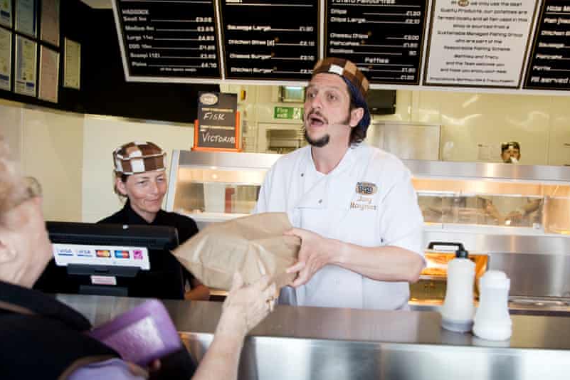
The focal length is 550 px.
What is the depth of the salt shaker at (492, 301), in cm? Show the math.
Endpoints: (499, 270), (491, 340)
True size ~ 14.4 cm
Apparent size = sqrt((499 - 491)**2 + (340 - 270)**2) = 70 px
Distance from the camera = focal length * true size / apparent size = 550 * 14.4 / 70 = 113.1 cm
